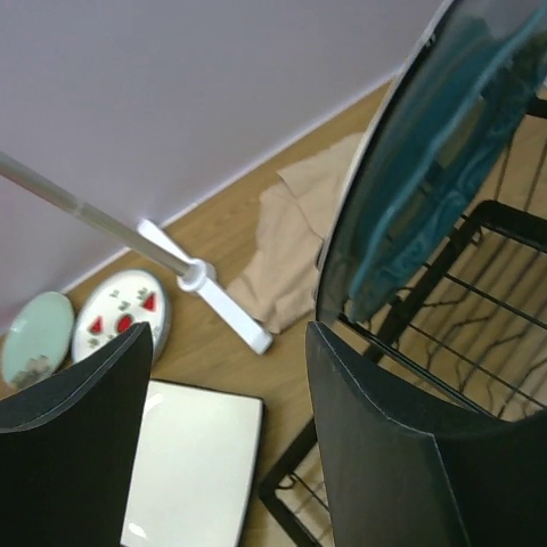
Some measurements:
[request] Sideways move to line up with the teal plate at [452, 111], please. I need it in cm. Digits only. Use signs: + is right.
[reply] +8.9
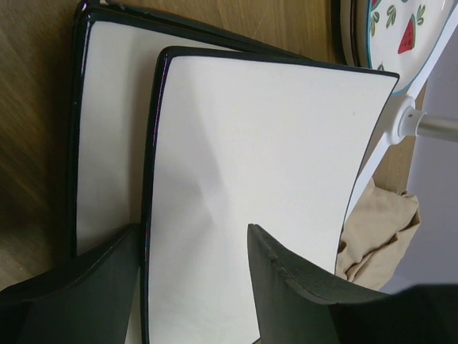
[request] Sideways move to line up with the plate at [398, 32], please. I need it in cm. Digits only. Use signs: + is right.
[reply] +18.9
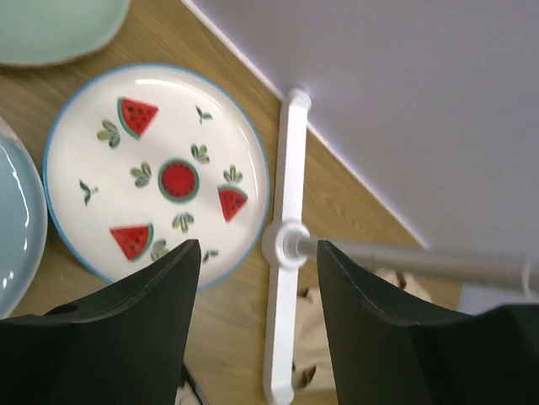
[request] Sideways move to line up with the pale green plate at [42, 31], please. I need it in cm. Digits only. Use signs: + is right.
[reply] -16.7
